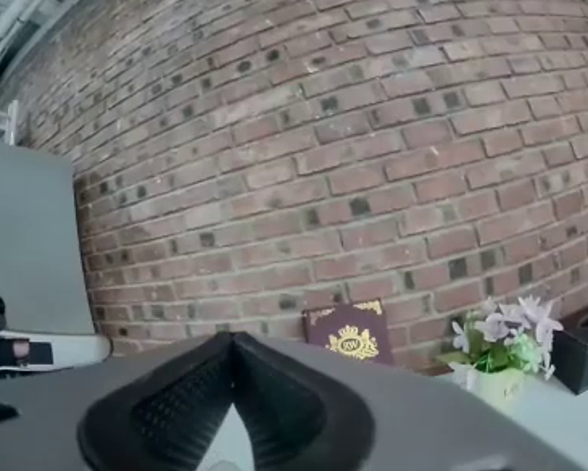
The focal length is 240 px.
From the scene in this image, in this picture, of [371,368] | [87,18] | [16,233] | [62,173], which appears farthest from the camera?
[87,18]

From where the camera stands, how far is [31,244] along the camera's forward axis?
0.402m

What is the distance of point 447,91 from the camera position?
19.14 inches

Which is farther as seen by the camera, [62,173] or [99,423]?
[62,173]

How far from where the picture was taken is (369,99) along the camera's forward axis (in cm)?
50.9

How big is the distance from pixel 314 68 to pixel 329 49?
68mm

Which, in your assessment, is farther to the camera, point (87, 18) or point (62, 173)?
point (87, 18)

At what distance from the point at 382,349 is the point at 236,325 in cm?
33.3

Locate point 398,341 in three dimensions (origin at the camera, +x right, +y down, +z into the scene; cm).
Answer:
(23.7, 23.2, 53.0)

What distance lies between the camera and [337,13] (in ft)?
1.632

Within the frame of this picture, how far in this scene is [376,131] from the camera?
514 mm

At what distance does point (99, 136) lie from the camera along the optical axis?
61.1 centimetres

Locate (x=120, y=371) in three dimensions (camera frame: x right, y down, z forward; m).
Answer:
(-0.055, 0.048, 0.063)

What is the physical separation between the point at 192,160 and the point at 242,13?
461 mm

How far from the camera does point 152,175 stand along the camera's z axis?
58.9 cm

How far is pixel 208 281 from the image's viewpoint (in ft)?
1.910

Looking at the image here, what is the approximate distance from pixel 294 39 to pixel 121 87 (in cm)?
58.3

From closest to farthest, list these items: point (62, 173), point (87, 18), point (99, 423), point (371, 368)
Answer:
1. point (99, 423)
2. point (371, 368)
3. point (62, 173)
4. point (87, 18)

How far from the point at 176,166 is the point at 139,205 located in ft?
0.547

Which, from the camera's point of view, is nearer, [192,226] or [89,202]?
[192,226]

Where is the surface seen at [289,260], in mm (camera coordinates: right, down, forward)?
(-10, 56, 553)

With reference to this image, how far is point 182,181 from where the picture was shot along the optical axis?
0.577m

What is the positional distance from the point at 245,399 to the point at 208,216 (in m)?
0.525
